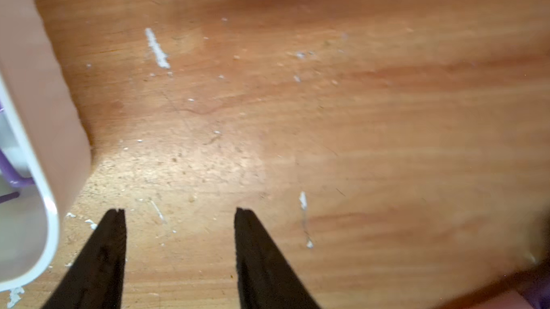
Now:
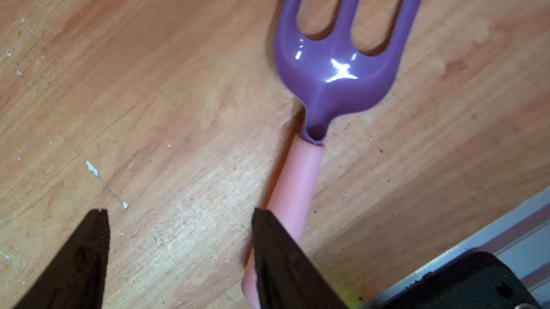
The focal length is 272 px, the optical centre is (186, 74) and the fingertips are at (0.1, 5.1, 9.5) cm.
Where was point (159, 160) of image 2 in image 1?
[370, 232]
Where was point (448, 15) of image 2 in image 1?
out of view
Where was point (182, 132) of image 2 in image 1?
[410, 225]
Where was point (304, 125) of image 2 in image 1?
[535, 292]
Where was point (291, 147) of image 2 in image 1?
[501, 296]
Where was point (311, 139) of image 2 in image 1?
out of view
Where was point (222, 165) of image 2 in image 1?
[421, 268]
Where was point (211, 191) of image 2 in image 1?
[394, 279]
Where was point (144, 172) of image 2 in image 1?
[349, 232]
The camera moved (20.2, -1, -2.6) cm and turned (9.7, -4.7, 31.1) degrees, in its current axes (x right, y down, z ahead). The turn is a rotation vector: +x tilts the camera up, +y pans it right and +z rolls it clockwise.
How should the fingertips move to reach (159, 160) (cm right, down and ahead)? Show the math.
Match in image 1: (370, 232)
Lens distortion: small
Corrected for the turn = (370, 232) rotated by (-9.7, 4.7, -31.1) degrees = (502, 162)
Shift in x = 502 - 159 = 343 px
Pixels from centre = 502 - 186 = 316 px
Depth = (focal length · move right - pixels from centre · move ahead) / shift = (272 · 20.2 - 316 · (-2.6)) / 343 = (5494.4 - (-821.6)) / 343 = 6316 / 343 = 18.4 cm
Right of the camera ≈ -1.8 cm
Down from the camera ≈ 5.4 cm
Offset = (right, down, depth) - fingertips = (-1.8, 5.4, 18.4) - (0.1, 5.1, 9.5) = (-1.9, 0.3, 8.9) cm
If I closed now, would that point be between the fingertips? no
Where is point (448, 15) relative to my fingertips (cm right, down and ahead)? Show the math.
Match in image 1: out of view, so can't triangulate
Estimated depth ≈ 15.6 cm
Right of the camera ≈ 15.1 cm
Down from the camera ≈ -3.1 cm
Offset = (right, down, depth) - fingertips = (15.1, -3.1, 15.6) - (0.1, 5.1, 9.5) = (15.0, -8.2, 6.1) cm
If I closed now, would that point be between the fingertips? no
